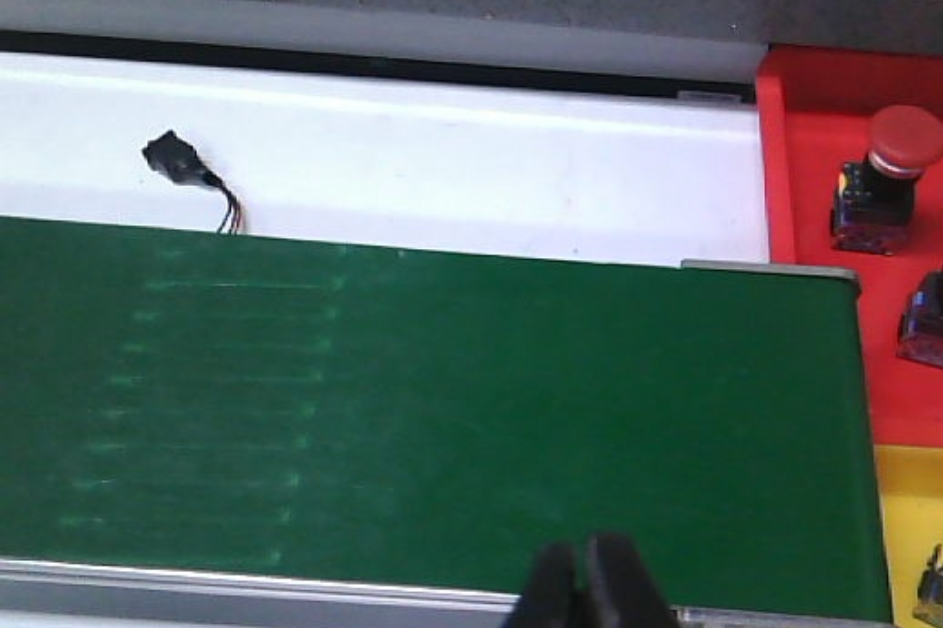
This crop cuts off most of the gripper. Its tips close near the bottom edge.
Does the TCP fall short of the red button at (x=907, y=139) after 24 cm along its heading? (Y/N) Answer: Y
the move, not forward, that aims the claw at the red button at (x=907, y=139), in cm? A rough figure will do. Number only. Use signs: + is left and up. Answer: (-15, 2)
